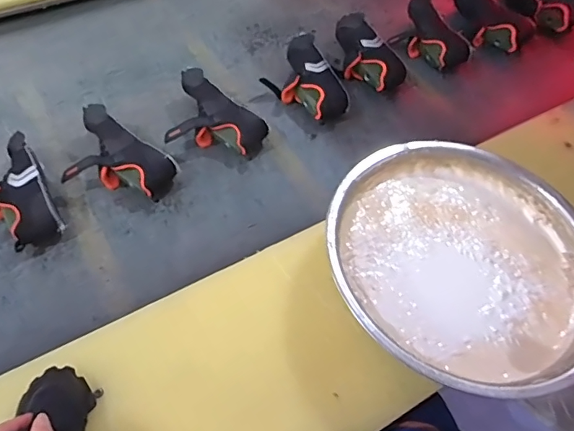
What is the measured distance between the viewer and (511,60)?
1.073 metres

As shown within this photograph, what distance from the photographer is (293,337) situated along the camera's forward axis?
579 mm

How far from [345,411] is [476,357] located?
0.532ft

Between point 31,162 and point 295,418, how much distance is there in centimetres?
52.3

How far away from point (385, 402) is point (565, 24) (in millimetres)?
997

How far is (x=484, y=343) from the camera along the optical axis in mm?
548

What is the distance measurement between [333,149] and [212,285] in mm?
375

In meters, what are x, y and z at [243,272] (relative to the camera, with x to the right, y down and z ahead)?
(-0.060, 0.076, 0.611)

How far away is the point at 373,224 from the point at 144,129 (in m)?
0.459

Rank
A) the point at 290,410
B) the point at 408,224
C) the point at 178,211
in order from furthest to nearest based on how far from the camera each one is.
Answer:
the point at 178,211, the point at 408,224, the point at 290,410

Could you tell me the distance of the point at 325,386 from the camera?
55.6cm

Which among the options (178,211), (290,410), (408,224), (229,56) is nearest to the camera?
(290,410)

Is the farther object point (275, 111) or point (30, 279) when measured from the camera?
point (275, 111)

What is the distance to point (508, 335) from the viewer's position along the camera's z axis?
55.8cm

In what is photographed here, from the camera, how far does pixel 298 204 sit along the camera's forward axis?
75.2 centimetres

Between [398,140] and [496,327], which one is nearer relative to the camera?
[496,327]

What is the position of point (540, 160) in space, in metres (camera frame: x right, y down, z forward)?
(0.459, -0.100, 0.859)

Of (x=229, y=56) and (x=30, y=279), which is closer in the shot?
(x=30, y=279)

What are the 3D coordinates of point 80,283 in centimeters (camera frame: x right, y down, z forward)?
(-29.9, 9.7, 64.1)

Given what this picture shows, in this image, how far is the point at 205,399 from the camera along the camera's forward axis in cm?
52.5

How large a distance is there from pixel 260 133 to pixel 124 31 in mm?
453

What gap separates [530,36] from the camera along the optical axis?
1.049 metres

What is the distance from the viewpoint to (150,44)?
0.961 metres
